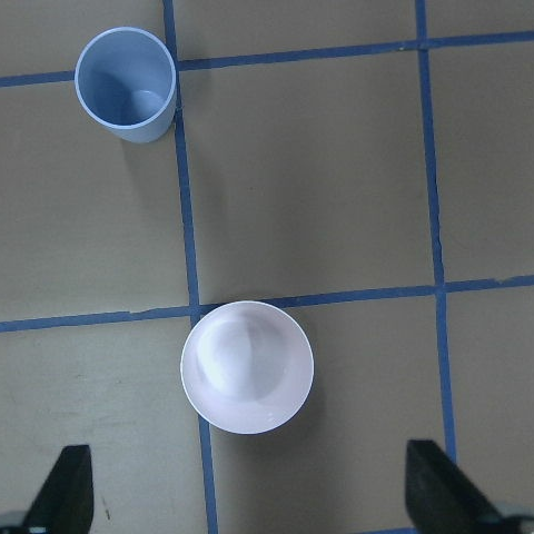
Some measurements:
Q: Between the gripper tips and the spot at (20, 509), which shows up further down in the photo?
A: In the photo, the spot at (20, 509) appears further down.
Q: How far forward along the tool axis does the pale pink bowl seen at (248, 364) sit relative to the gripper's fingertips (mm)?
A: 337 millimetres ahead.
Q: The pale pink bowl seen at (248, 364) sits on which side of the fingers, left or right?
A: Right, that's it.
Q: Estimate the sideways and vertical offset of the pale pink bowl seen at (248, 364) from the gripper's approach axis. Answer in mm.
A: You'd move 27 millimetres right and 74 millimetres down.
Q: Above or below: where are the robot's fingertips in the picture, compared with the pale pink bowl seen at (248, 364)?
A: The robot's fingertips appear below the pale pink bowl seen at (248, 364) in the picture.
